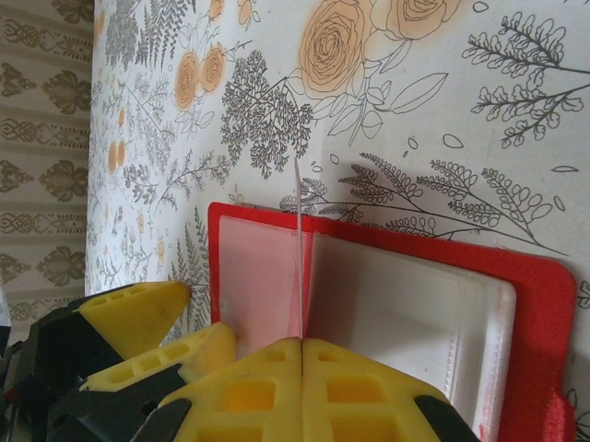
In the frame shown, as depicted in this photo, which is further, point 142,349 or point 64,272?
point 64,272

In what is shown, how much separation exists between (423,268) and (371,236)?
0.91 inches

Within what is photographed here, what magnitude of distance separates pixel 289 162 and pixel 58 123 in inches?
22.38

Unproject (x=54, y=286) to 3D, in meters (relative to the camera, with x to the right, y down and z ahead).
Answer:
(-0.402, 0.109, 0.589)

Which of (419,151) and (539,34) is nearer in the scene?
(539,34)

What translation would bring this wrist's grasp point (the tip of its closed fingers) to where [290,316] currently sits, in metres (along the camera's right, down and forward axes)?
(-0.004, 0.005, 0.058)

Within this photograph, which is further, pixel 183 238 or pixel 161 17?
pixel 161 17

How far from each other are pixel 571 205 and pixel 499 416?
0.054 meters

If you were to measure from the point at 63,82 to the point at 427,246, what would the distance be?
65.7 cm

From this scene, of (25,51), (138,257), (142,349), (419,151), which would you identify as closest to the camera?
(419,151)

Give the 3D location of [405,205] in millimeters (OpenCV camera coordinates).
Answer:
(35, -5, 116)

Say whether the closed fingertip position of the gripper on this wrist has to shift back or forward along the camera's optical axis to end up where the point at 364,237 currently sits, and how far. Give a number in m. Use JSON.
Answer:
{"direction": "forward", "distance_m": 0.032}

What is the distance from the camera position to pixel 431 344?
104 millimetres

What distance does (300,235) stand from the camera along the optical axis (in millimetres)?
143

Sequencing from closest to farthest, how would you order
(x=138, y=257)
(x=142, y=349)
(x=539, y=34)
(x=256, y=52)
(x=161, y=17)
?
(x=539, y=34) < (x=256, y=52) < (x=142, y=349) < (x=161, y=17) < (x=138, y=257)

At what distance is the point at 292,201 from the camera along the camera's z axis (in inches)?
6.32

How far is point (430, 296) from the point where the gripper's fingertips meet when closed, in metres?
0.041

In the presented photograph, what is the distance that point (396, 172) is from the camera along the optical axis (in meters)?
0.119

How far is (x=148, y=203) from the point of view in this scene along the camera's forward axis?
1.026 feet

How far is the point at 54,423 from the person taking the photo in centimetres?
12.9

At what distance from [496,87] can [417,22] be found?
1.42 inches

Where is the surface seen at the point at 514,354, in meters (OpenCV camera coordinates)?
(0.053, 0.033, 0.088)

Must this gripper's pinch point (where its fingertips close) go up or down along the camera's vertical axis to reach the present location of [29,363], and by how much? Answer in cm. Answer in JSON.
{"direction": "down", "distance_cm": 3.2}

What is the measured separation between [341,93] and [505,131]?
0.064 metres

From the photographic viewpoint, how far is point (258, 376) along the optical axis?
0.071 metres

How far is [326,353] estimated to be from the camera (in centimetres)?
8.2

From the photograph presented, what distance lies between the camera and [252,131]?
0.613 feet
